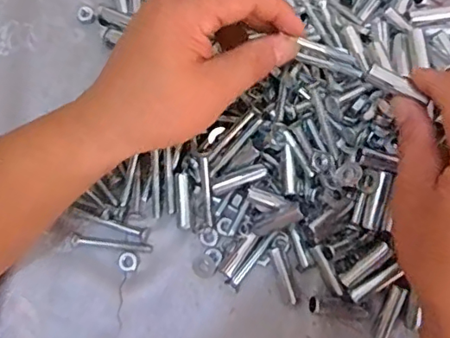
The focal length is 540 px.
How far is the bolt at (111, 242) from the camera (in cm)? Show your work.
Edges: (70, 239), (152, 249)
Real size ≈ 5.8 cm
Size in the image = sqrt((152 - 70)^2 + (249 - 239)^2) = 83 px
Distance from the camera = focal length * real size / size in the image = 540 * 5.8 / 83 = 37.7 cm
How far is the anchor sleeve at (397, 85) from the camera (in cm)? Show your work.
Edges: (367, 72), (429, 101)
Real size ≈ 4.0 cm
Size in the image = sqrt((429 - 367)^2 + (101 - 72)^2) = 68 px
Distance from the camera = focal length * real size / size in the image = 540 * 4.0 / 68 = 31.8 cm
